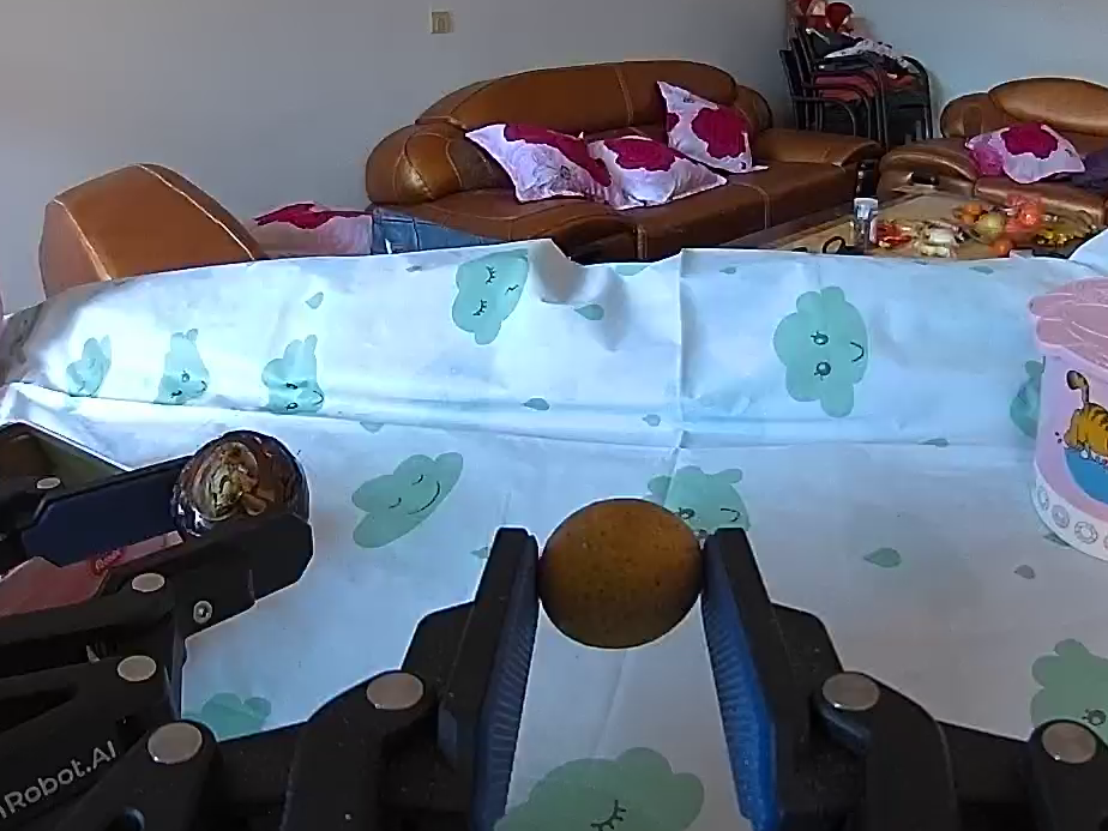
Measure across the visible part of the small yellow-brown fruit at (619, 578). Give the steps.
Physical span ≈ 2.5 cm
Endpoints: (619, 499), (619, 648)
Span in the image = 648 - 499 = 149 px
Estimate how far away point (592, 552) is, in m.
0.114
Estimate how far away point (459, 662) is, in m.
0.082
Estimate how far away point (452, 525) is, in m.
0.287
